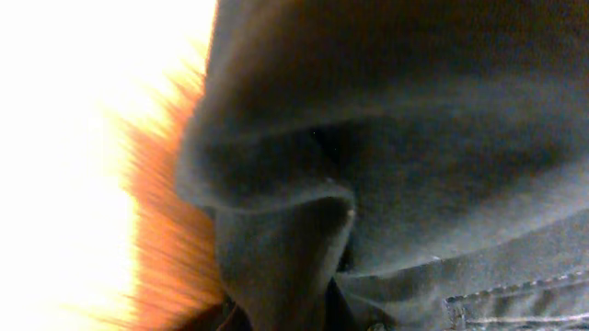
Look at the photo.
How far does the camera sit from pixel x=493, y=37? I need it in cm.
9.3 centimetres
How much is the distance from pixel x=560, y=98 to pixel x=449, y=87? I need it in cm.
4.4 centimetres
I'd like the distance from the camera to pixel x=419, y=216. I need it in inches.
4.8 inches
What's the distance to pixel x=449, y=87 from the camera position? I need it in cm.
9.8 centimetres
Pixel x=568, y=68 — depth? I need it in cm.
9.9 centimetres
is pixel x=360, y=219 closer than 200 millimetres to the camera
yes
